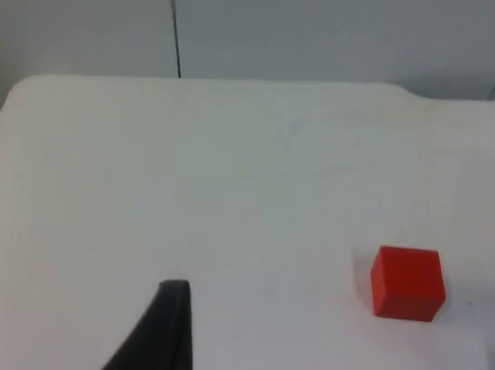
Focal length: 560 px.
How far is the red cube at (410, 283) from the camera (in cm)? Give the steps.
Physical span: about 6.1 cm
Edge pixels: (372, 280), (444, 287)
Span in pixels = sqrt((444 - 372)^2 + (287 - 280)^2) = 72 px
Depth = focal length * physical span / span in pixels = 560 * 6.1 / 72 = 47.4 cm
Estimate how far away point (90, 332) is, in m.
0.500
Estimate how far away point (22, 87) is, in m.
0.731
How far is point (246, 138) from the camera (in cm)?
66.1
